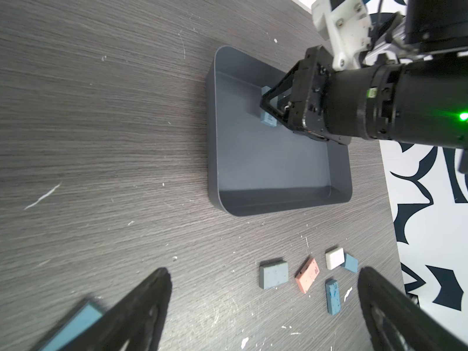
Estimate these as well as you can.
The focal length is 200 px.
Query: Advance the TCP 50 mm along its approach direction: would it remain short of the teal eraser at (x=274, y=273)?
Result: Yes
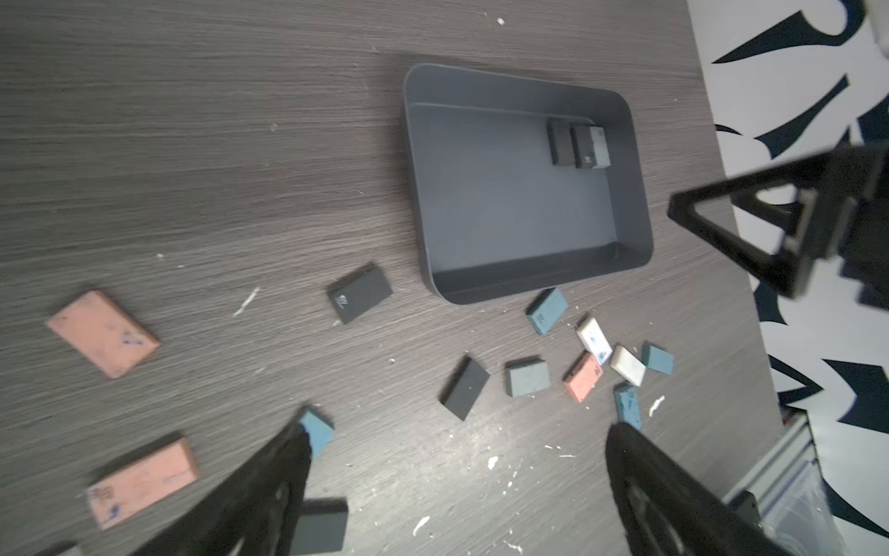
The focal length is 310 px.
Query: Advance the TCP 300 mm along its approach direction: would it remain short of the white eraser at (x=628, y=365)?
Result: No
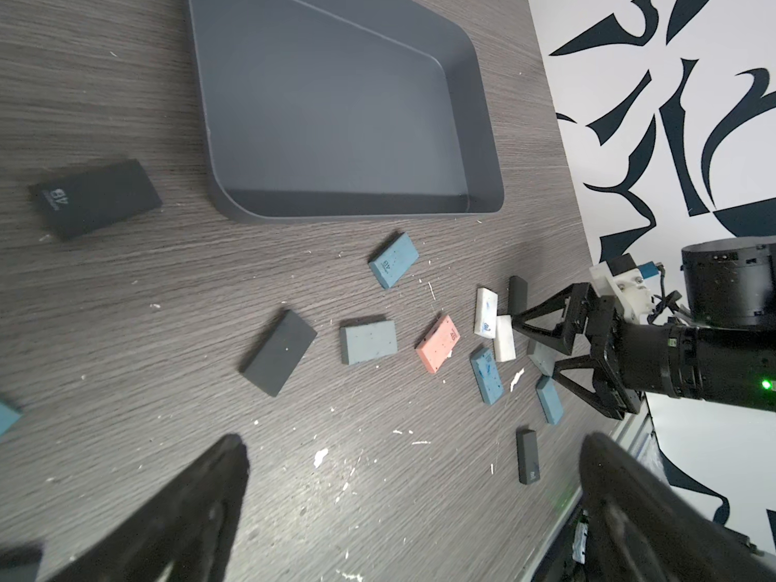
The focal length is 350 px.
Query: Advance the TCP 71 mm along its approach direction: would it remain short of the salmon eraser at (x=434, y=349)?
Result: Yes
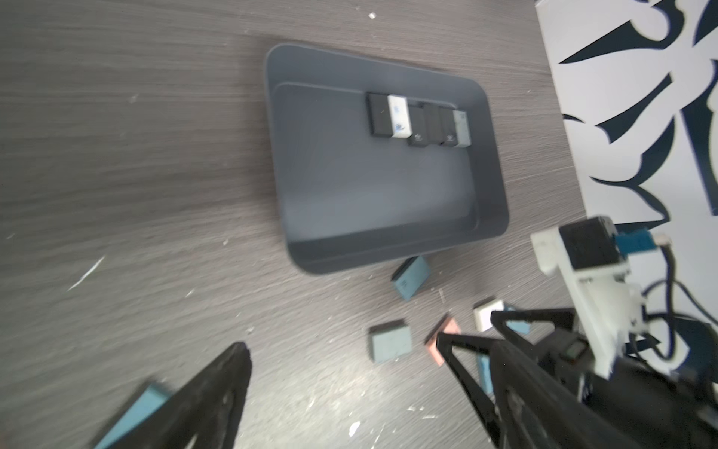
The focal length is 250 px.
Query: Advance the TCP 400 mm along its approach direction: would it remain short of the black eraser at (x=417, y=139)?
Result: No
